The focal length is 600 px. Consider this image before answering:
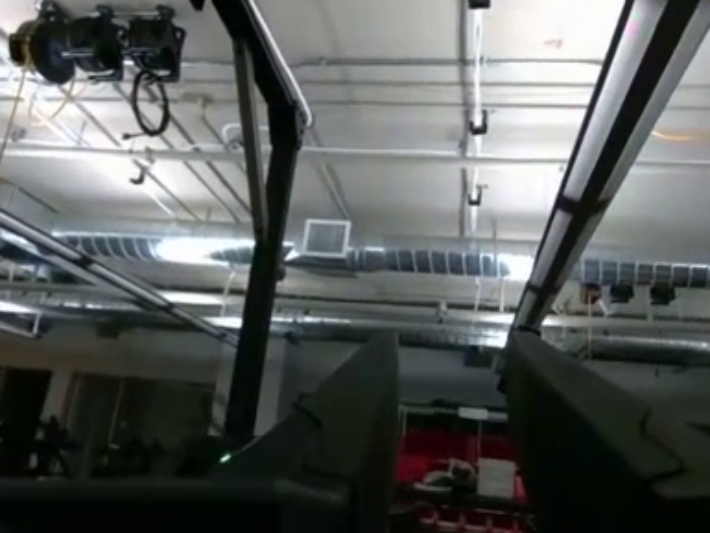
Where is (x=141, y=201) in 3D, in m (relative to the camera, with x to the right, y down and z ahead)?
(-1.493, -0.455, 4.275)

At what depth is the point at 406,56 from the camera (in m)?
2.62

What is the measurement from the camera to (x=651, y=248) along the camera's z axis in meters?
4.00

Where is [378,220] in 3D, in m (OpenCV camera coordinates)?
(0.181, -0.336, 4.336)

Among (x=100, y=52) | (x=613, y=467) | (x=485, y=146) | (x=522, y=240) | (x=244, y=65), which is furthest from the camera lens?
(x=522, y=240)

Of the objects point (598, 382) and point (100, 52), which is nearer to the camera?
point (598, 382)

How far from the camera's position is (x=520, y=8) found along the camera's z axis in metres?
2.24

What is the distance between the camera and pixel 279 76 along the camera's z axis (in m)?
0.85

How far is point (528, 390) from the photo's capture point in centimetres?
8.7

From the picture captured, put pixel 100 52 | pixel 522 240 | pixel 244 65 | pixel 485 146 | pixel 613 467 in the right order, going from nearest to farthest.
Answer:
pixel 613 467 < pixel 244 65 < pixel 100 52 < pixel 485 146 < pixel 522 240

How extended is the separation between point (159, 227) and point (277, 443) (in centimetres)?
457.8

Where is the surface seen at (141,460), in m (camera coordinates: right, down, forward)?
(-1.672, 1.520, 4.820)

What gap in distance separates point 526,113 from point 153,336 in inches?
152.77

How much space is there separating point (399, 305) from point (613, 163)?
340.0 centimetres

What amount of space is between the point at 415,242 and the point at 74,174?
233.5 cm

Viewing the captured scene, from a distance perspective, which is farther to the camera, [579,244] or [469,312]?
[469,312]

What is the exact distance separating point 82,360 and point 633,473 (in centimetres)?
582.7

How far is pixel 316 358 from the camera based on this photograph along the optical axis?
18.068 feet

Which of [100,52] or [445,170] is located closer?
[100,52]

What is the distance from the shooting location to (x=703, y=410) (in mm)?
4849

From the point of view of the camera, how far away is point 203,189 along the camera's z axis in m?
4.01

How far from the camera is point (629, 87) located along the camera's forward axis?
58.82 inches

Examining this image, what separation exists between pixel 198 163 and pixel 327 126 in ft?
3.05
